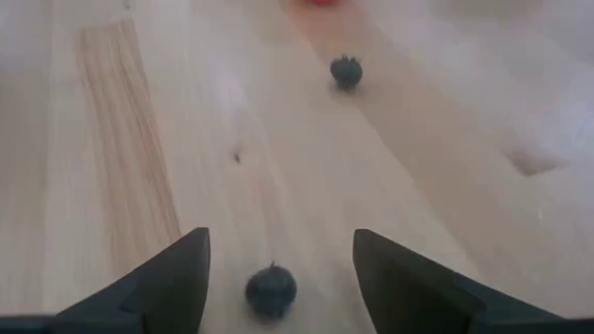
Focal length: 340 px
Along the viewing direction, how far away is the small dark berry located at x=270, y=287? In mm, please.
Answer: approximately 111 millimetres
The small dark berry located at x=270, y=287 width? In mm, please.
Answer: approximately 17 millimetres
